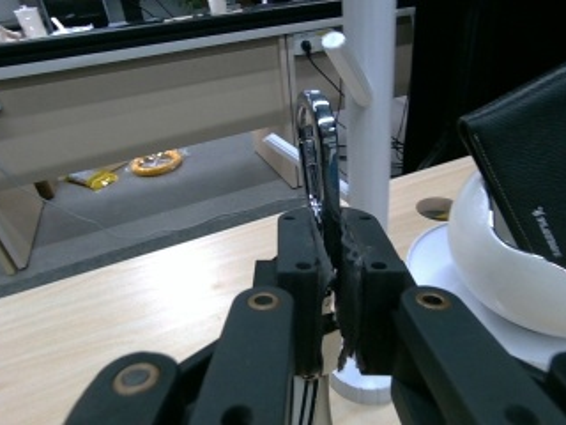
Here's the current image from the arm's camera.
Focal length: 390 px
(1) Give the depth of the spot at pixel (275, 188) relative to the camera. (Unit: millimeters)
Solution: 1973 millimeters.
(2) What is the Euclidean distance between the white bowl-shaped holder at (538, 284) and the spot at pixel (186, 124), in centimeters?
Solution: 150.8 centimeters.
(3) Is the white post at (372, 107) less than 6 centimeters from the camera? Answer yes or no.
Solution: No.
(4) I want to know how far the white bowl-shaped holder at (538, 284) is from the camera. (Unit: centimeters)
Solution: 21.0 centimeters.
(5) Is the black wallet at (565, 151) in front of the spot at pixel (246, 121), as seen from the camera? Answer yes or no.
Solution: Yes.
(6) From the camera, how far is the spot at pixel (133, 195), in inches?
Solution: 80.0 inches.
